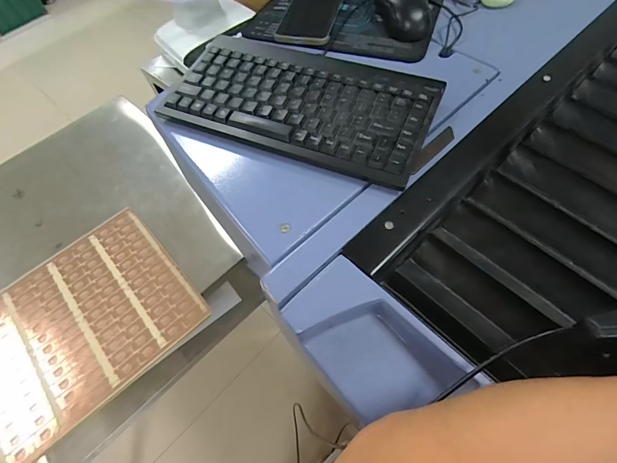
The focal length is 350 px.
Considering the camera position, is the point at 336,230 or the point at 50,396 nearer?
the point at 336,230

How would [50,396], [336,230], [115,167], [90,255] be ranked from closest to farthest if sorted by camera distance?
1. [336,230]
2. [50,396]
3. [90,255]
4. [115,167]

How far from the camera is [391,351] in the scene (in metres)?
0.30

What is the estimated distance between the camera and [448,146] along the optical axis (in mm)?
365

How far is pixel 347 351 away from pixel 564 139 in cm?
32.0

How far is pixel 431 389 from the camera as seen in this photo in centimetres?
28.5

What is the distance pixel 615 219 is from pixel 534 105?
5.90 inches

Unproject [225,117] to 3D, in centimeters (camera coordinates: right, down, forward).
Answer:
(-9.1, -12.5, 38.4)

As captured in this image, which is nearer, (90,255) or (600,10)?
(600,10)

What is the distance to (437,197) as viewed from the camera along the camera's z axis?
0.33 m

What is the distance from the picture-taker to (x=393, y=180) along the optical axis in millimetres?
333

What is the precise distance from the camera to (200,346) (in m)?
0.77

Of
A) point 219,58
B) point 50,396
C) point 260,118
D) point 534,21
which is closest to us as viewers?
point 260,118

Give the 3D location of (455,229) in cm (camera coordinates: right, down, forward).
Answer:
(13.9, -0.2, 33.0)

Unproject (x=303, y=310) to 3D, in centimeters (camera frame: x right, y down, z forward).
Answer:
(-0.4, 6.6, 29.2)

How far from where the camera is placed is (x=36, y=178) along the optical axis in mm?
725

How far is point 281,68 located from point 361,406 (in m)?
0.36

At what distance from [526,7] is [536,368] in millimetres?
500

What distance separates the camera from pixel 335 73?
1.303ft

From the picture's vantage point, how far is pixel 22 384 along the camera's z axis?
21.69 inches

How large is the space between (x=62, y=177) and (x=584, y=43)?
909 millimetres

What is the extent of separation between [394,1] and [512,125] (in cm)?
23.3

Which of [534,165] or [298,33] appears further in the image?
[298,33]
